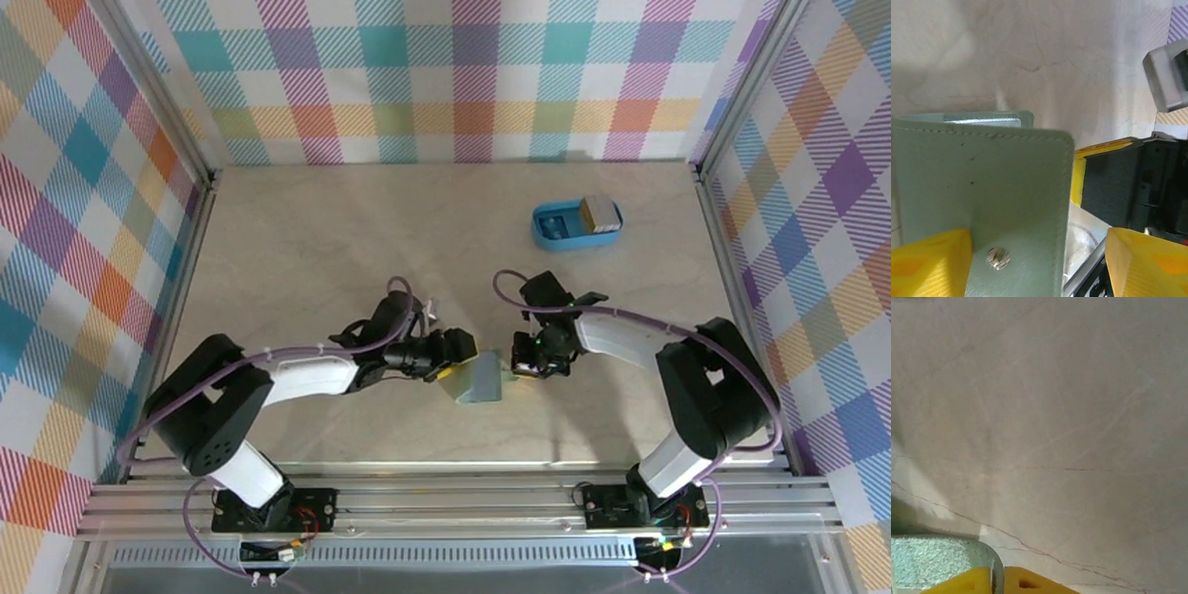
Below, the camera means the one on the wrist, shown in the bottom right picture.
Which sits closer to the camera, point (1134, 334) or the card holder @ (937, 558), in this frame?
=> point (1134, 334)
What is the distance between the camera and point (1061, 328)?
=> 7.2cm
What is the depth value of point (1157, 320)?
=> 6.8cm
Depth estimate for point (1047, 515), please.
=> 9.0cm
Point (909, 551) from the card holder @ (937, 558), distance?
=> 0.9cm
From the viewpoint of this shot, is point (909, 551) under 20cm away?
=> yes
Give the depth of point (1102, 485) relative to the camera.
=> 8.3cm
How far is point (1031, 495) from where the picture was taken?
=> 8.9cm
